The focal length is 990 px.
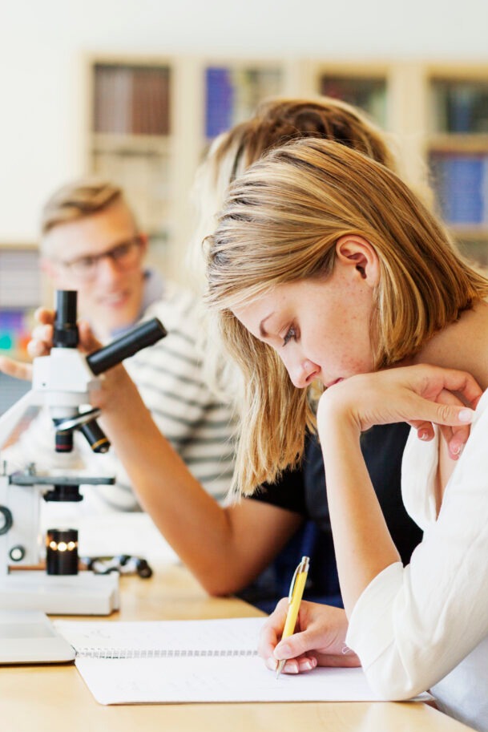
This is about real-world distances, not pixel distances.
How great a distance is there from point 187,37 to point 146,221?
2.96 ft

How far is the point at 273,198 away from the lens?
1127 millimetres

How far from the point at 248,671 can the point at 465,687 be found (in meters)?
0.24

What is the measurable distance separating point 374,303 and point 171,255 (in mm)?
2834

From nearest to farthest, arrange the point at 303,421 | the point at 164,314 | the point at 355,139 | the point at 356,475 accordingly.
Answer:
the point at 356,475 < the point at 303,421 < the point at 355,139 < the point at 164,314

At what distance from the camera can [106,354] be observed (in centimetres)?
140

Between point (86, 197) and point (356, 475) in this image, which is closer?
point (356, 475)

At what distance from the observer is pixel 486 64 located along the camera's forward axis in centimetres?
396

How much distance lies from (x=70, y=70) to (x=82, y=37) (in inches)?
6.3

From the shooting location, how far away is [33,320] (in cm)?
397

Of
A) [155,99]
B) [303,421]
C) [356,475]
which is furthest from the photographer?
[155,99]

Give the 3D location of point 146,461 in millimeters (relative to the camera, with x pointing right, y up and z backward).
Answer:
(-156, -152, -1570)

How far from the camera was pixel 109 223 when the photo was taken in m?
2.66

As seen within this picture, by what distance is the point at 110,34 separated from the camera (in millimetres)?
4228

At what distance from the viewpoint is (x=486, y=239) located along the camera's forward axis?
3993 millimetres

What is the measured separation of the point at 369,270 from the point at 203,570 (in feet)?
2.14

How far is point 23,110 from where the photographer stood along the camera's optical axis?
4207mm

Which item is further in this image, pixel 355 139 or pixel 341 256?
pixel 355 139

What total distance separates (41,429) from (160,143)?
159cm

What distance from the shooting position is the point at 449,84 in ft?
13.2

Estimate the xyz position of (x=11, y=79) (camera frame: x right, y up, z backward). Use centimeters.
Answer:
(-99, 122, -421)

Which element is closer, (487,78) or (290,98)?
(290,98)

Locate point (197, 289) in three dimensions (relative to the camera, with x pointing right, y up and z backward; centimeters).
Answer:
(-10, 16, -204)
